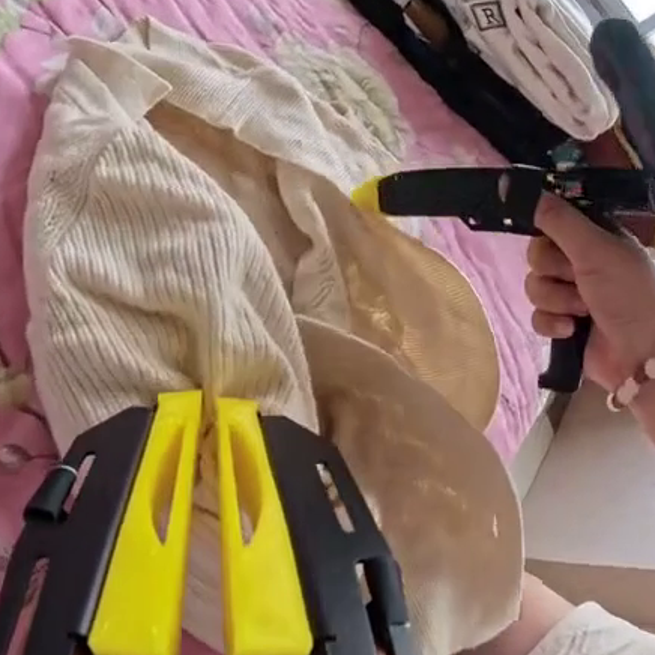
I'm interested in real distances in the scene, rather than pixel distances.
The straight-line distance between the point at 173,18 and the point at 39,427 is 38.8 centimeters.
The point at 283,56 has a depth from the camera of 41.3 centimeters.
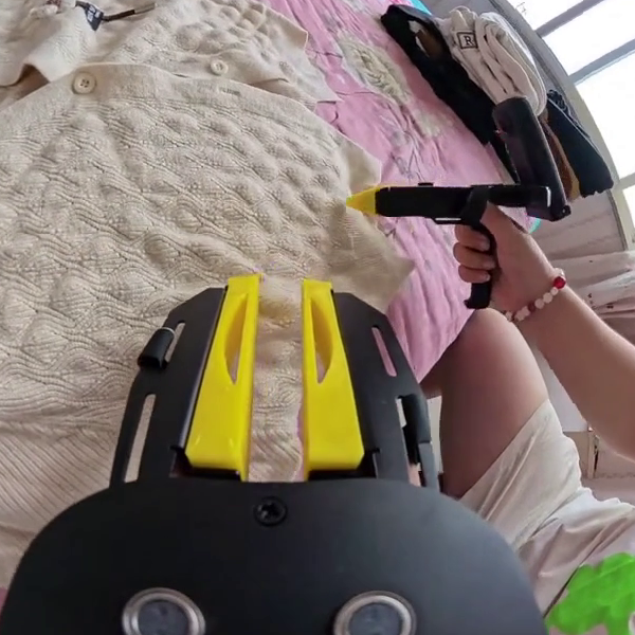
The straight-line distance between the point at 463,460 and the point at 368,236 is 38.0 centimeters.
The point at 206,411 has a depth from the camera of 7.1 centimeters.
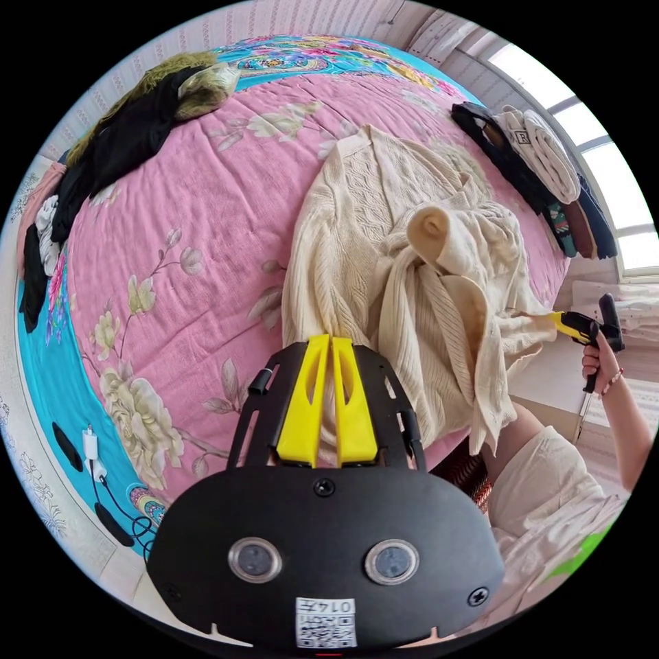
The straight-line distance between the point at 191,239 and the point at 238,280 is 8.5 centimeters.
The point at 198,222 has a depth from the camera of 17.3 centimeters.
